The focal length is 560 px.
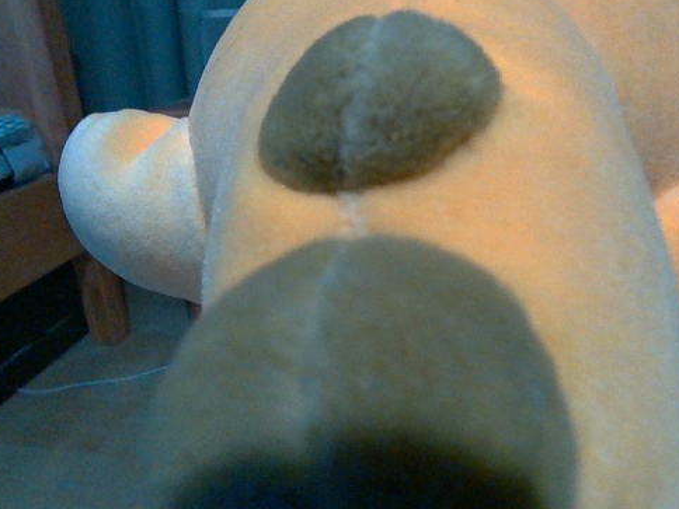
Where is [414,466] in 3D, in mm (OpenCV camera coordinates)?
(8, 21, 56)

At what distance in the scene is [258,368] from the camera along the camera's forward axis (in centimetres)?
6.1

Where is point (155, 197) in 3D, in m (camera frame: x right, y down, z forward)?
(-0.038, -0.012, 0.117)

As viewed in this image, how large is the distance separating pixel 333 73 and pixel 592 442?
5.2cm

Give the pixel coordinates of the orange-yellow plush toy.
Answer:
[543,173]

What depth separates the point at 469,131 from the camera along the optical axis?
68 millimetres

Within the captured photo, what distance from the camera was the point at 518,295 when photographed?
6.4 cm

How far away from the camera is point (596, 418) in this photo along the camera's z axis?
0.199 feet

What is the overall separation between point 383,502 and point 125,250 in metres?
0.088

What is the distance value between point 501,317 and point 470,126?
0.078 feet

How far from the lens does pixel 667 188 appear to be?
0.100 m

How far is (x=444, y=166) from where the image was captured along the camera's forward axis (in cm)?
6.9

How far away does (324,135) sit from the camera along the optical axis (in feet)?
0.224

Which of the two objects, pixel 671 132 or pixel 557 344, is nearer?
pixel 557 344

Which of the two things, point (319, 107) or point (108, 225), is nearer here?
point (319, 107)

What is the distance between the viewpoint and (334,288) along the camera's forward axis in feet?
0.204
